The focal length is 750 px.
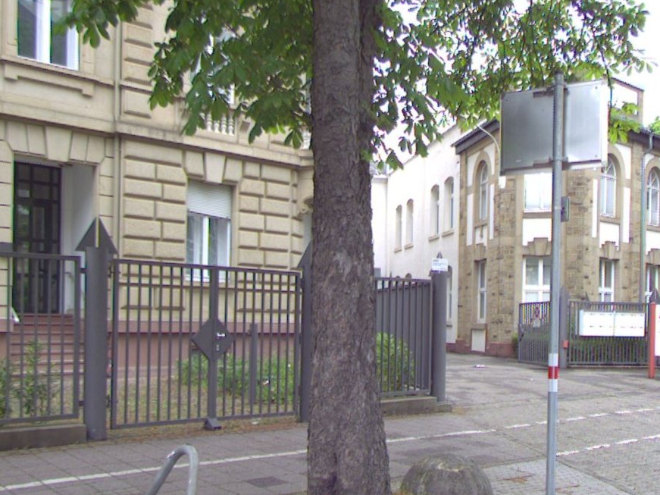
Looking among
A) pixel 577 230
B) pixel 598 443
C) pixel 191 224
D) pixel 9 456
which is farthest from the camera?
pixel 577 230

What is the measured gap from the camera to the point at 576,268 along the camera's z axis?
2434cm

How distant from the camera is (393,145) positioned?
5.66 metres

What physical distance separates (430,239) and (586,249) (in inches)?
388

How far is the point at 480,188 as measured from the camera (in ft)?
92.6

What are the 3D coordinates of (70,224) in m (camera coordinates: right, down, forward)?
(-5.33, -0.45, 15.87)

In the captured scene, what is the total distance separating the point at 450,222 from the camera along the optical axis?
31709mm

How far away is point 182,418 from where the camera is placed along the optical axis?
350 inches

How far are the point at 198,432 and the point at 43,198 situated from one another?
8.79 meters

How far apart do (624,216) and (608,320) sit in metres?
6.88

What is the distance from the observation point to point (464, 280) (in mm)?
28708

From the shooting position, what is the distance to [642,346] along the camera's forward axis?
21.2m

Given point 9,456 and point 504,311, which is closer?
point 9,456

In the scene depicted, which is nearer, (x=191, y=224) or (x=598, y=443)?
(x=598, y=443)

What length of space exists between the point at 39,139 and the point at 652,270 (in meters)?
22.6

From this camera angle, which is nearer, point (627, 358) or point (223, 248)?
point (223, 248)

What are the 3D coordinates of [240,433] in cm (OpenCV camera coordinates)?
(-106, 213, 885)

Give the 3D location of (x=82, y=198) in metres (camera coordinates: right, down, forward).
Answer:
(-4.93, -0.91, 15.42)

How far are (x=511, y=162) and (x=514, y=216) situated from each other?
1922cm

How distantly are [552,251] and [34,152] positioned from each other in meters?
16.8

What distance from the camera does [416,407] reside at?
1108 cm

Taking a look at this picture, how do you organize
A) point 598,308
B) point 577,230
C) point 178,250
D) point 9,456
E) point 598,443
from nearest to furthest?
point 9,456, point 598,443, point 178,250, point 598,308, point 577,230

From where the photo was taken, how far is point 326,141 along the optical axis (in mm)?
4841
